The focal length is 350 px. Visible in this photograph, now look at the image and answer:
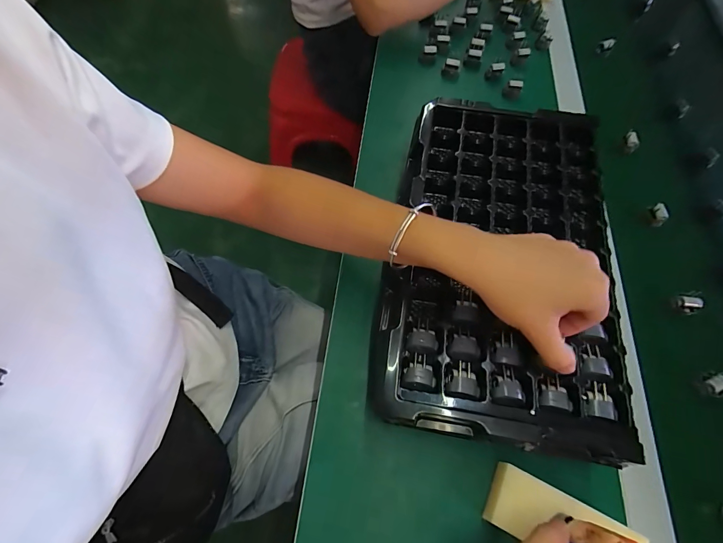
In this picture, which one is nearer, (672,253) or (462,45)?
(672,253)

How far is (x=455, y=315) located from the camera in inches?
12.75

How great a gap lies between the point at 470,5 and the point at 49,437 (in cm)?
80.4

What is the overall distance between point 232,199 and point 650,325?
493 millimetres

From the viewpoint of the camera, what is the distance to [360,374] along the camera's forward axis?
1.208ft

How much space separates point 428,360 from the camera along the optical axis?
31.7cm

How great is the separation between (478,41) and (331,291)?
0.737m

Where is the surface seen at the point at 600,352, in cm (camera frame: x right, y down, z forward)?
(21.4, 7.2, 31.2)

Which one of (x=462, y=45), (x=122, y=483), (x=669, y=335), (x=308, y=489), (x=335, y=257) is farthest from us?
(x=335, y=257)

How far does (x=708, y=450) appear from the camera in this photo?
0.361m

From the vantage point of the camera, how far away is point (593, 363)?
297 millimetres

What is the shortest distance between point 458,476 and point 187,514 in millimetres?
286

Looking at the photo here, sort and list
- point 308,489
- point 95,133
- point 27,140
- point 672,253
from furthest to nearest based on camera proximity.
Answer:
point 672,253, point 308,489, point 95,133, point 27,140

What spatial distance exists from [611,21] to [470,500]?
95.0 centimetres

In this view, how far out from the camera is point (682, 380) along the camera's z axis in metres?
0.389

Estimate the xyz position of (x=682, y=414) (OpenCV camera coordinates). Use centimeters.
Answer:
(35.0, 15.6, 37.9)

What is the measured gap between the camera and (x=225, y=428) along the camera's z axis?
1.384 ft

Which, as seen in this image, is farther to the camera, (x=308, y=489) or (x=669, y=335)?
(x=669, y=335)

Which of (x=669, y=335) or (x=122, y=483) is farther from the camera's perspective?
(x=669, y=335)

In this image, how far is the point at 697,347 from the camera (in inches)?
15.53

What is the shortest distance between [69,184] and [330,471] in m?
0.305

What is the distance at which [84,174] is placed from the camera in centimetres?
21.5

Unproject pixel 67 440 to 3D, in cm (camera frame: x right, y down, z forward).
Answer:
(-17.6, 10.1, 20.9)
